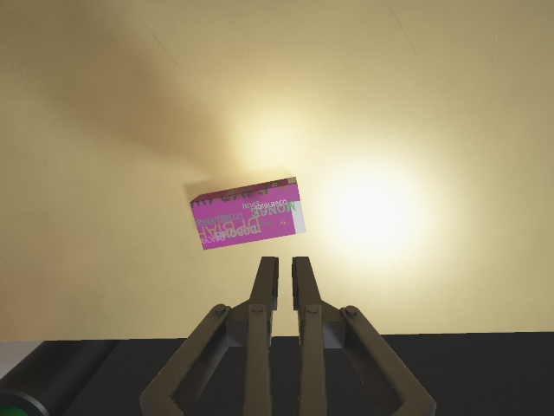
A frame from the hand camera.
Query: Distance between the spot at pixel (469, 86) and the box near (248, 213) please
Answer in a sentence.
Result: The vector from the spot at pixel (469, 86) to the box near (248, 213) has a length of 216 mm.
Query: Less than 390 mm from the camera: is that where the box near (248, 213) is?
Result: Yes.
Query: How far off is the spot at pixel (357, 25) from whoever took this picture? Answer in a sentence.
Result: The camera sees the spot at pixel (357, 25) at a depth of 213 mm.
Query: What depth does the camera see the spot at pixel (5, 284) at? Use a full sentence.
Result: The camera's distance to the spot at pixel (5, 284) comes out to 291 mm.
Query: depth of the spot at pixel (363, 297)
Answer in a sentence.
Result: The spot at pixel (363, 297) has a depth from the camera of 284 mm.
